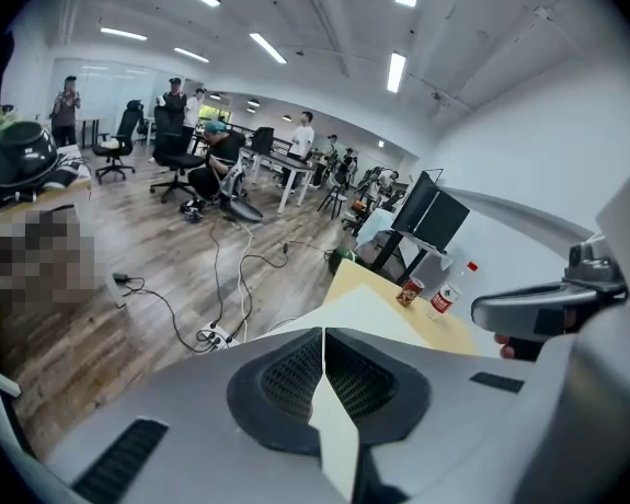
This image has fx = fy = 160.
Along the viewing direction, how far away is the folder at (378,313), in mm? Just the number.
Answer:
329
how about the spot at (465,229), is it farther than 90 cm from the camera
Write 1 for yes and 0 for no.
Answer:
1
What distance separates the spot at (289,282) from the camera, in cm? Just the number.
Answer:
140.2
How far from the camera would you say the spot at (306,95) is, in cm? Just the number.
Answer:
351.8
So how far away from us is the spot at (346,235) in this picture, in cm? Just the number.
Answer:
277.6
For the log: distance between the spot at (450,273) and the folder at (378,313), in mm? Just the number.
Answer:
1698
